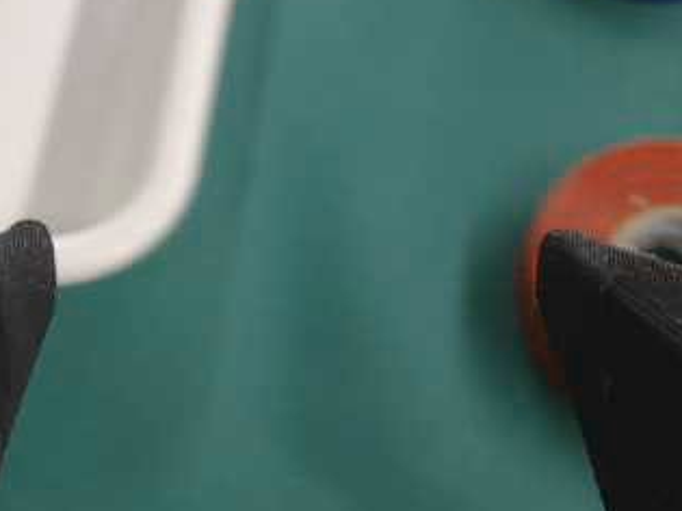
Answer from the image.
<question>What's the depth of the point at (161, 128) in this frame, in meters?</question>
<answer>0.311 meters</answer>
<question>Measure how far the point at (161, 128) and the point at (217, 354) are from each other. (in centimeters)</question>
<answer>5.7 centimeters</answer>
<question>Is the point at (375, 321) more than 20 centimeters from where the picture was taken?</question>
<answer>yes</answer>
